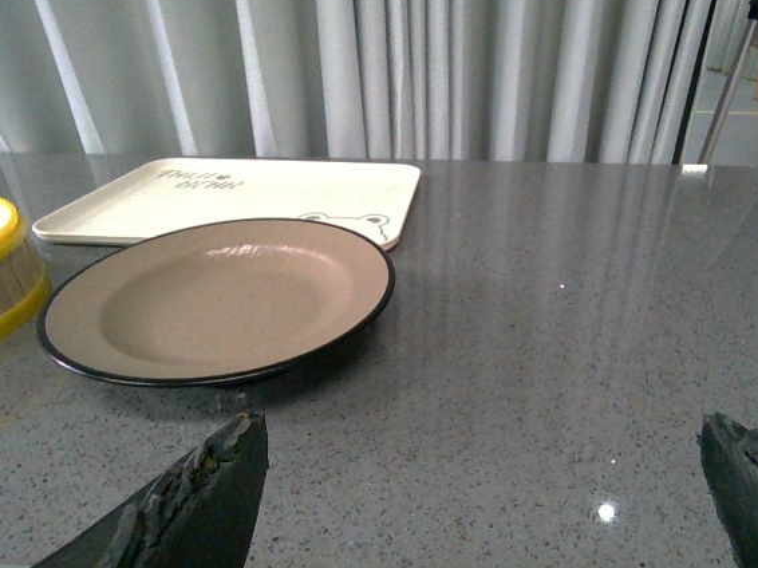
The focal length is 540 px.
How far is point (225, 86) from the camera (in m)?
0.794
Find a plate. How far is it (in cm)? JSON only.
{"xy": [214, 302], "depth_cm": 39.3}
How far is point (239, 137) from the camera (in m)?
0.840
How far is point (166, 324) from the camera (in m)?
0.365
